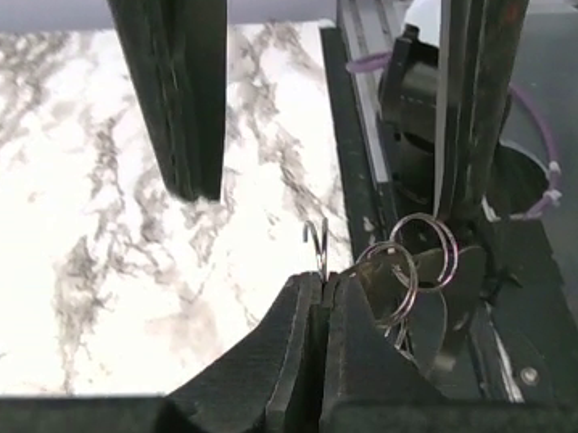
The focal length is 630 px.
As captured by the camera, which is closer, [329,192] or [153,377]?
[153,377]

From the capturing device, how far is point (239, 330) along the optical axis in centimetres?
44.9

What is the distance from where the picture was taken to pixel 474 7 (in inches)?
3.71

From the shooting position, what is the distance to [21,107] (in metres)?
0.622

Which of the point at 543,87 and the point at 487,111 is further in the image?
the point at 543,87

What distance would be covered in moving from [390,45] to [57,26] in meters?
0.372

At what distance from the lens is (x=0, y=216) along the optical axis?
0.529 m

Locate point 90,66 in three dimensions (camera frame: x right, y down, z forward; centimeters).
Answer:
(-19.9, -15.2, 66.1)

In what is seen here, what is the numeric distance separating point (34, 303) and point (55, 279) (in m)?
0.023

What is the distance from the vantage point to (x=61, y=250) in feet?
1.651

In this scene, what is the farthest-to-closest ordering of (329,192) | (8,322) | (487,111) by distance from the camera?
(329,192) → (8,322) → (487,111)

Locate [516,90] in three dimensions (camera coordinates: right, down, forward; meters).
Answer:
(0.228, -0.126, 0.611)

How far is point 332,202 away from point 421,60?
0.156 metres

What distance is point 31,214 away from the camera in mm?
529

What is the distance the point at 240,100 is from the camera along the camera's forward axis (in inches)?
24.34

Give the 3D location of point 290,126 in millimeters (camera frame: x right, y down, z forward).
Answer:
(3, -84, 590)

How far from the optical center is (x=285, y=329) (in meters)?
0.106

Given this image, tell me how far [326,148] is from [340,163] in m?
0.023

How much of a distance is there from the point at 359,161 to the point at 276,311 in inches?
17.63

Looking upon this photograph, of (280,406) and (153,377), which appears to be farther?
(153,377)

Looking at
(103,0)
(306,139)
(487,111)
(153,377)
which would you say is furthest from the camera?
(103,0)

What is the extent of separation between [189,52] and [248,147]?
46.8 cm

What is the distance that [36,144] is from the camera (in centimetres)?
58.6
